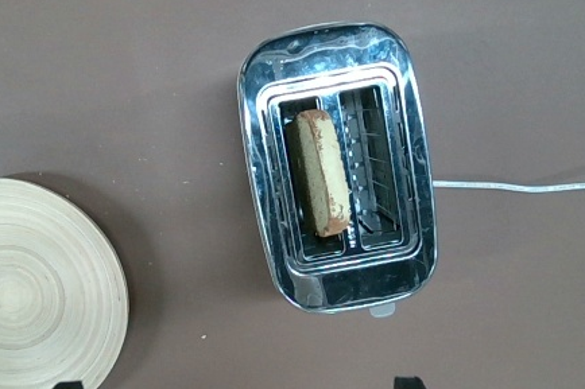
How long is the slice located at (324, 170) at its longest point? Roughly 10.1 centimeters at its longest.
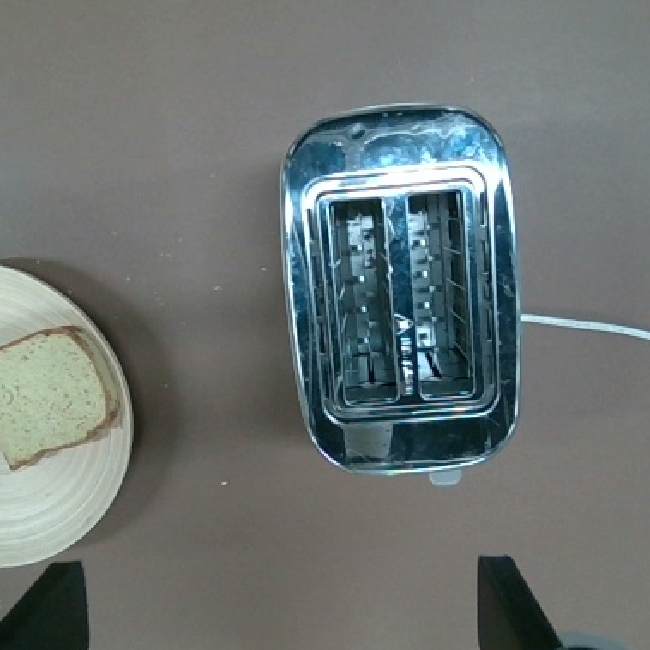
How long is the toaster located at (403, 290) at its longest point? Roughly 24.6 centimeters at its longest.
